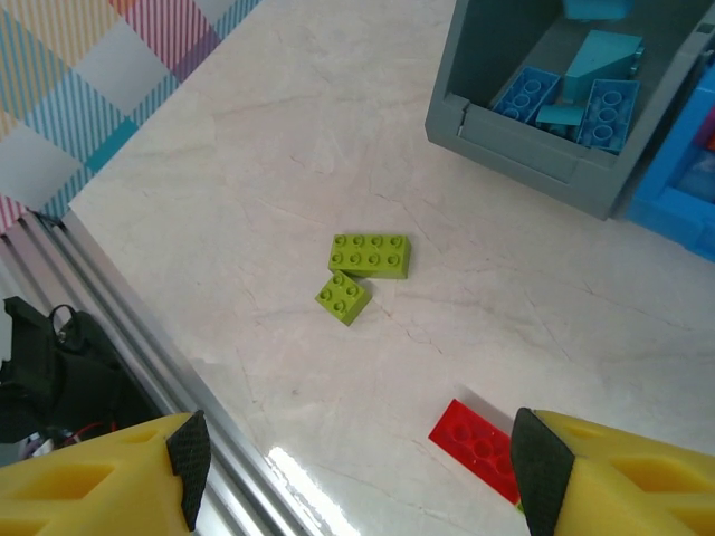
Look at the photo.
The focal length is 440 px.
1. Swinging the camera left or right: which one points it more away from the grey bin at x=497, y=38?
left
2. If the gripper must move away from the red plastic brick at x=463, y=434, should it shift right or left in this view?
left
